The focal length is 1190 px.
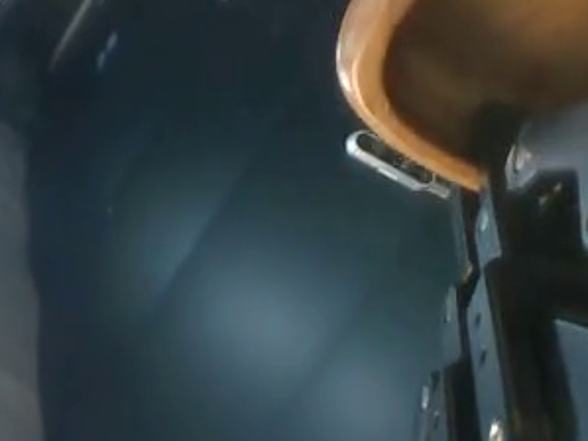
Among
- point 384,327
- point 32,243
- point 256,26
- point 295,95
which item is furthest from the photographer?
point 32,243

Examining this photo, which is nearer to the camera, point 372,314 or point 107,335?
point 372,314

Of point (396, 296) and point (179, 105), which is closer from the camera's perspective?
point (396, 296)

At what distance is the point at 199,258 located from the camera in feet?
9.412

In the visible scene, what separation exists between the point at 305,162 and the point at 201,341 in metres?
0.456

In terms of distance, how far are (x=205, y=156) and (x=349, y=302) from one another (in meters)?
1.047

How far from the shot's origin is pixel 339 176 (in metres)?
2.450

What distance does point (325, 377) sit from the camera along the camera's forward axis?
214.0 cm

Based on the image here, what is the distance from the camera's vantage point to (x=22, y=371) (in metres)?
3.341

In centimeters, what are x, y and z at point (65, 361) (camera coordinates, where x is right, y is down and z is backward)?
(-61.7, 38.3, -326.7)

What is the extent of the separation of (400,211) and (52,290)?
1776mm

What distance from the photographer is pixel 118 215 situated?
3.497 metres

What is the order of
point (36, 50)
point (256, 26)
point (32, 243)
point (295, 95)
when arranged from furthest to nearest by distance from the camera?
point (36, 50), point (32, 243), point (256, 26), point (295, 95)

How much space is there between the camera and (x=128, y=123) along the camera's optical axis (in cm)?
380.7

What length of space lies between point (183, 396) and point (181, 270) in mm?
428

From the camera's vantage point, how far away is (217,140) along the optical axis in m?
3.116

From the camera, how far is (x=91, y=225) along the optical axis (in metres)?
3.658

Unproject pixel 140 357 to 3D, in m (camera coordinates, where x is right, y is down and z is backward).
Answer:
(-0.368, 0.328, -2.875)

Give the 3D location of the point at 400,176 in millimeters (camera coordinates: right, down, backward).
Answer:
(102, -42, -1146)

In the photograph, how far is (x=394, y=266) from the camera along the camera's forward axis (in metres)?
2.112

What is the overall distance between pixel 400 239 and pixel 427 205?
0.081m

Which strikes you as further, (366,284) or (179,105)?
(179,105)

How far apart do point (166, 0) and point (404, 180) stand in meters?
3.004
